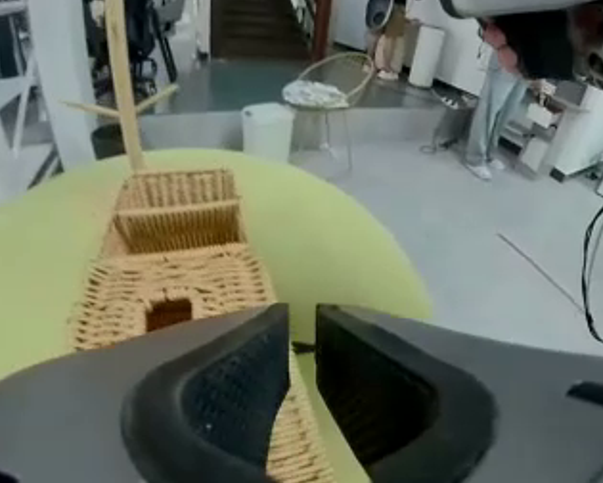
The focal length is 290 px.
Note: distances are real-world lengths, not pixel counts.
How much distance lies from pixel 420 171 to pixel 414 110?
0.657 metres

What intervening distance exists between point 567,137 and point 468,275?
180.1 cm

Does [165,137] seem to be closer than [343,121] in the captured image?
Yes

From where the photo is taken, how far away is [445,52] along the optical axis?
273.8 cm

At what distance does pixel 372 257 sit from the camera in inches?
14.43

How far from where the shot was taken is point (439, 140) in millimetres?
2474

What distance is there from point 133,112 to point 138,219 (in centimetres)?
17.4

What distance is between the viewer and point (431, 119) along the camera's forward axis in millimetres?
2362

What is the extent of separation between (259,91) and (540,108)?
2.218 meters

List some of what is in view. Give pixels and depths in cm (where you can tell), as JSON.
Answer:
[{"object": "lid", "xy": [163, 298]}, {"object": "wooden branched stand", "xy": [125, 58], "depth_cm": 26.7}]

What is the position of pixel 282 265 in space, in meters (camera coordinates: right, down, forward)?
(-0.023, 0.029, 0.352)

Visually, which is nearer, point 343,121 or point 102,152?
point 102,152

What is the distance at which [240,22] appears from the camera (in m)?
2.990

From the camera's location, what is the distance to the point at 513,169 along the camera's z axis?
2214mm

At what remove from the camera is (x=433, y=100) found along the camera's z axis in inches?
99.26

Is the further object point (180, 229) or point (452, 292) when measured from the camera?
point (452, 292)

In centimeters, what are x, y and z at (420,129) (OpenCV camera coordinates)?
(110.3, -98.5, 238.6)

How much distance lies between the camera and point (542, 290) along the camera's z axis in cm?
130.3
